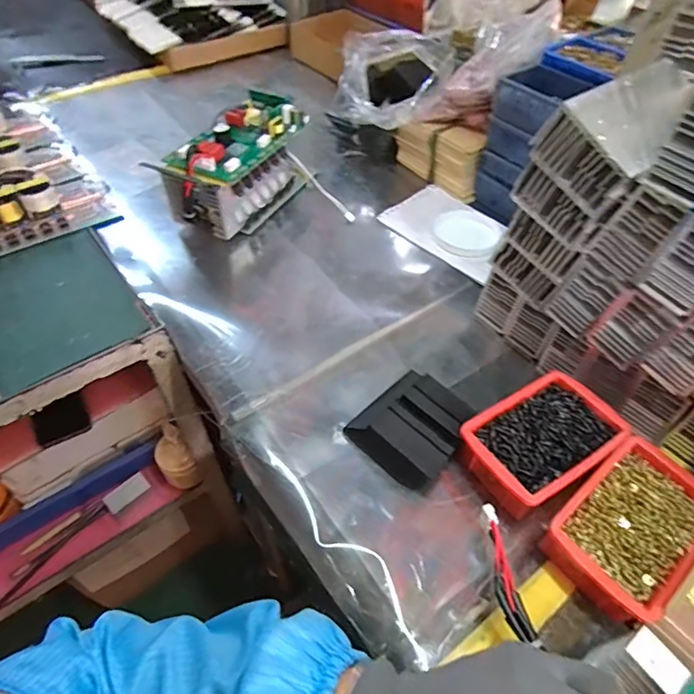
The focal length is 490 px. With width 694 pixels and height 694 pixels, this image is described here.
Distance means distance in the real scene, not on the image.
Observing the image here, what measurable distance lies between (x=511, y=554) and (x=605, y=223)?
309 mm

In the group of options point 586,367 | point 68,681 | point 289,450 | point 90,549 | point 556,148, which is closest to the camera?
point 68,681

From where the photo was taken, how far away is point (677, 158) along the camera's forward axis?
357 mm

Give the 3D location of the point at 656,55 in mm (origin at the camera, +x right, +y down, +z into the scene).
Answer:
(287, -270, 453)

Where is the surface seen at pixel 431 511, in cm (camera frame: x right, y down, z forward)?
(8.3, 16.2, 48.1)

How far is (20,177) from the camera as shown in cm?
71.1

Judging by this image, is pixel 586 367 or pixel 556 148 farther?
pixel 586 367

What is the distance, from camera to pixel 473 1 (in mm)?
975

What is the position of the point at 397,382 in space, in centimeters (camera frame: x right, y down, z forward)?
(5.8, 4.1, 56.5)

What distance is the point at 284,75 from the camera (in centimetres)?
111.4

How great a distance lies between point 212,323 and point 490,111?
497 millimetres

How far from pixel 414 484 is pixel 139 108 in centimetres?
90.4

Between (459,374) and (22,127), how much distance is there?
923mm

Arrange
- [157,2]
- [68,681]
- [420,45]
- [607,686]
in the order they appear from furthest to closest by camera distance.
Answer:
1. [157,2]
2. [420,45]
3. [68,681]
4. [607,686]

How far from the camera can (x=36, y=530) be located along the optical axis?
2.724 ft

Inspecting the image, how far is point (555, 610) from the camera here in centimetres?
42.4

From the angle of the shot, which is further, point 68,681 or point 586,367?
point 586,367

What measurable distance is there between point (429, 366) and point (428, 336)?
4.9 centimetres

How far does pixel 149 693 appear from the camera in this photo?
0.313 m

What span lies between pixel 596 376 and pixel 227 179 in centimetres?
52.7

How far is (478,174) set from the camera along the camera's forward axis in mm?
777

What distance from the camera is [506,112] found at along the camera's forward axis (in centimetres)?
67.4

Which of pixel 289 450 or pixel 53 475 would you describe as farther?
pixel 53 475
